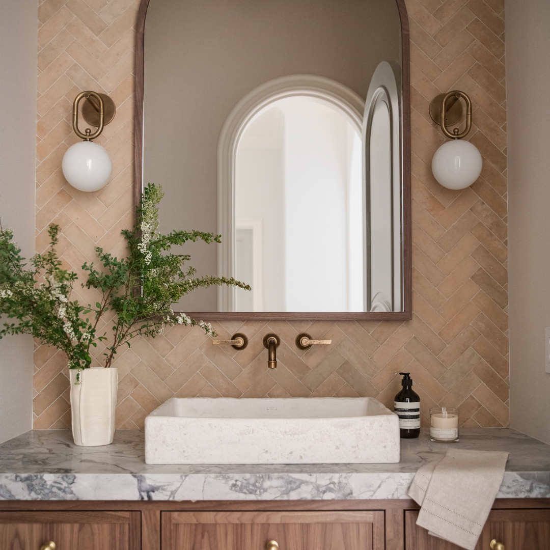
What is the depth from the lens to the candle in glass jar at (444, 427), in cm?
158.9
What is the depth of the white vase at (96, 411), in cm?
155.6
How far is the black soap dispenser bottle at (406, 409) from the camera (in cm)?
163.6
